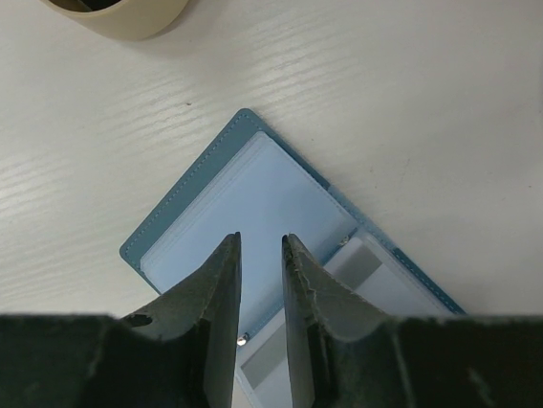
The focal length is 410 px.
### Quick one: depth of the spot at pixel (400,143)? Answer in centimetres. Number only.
19.6

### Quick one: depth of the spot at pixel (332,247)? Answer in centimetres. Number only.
19.5

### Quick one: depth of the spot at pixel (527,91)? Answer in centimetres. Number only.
18.4

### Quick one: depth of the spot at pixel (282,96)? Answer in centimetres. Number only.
20.6

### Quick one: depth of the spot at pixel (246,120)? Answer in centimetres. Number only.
20.4

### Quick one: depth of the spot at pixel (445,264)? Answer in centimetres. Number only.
19.5

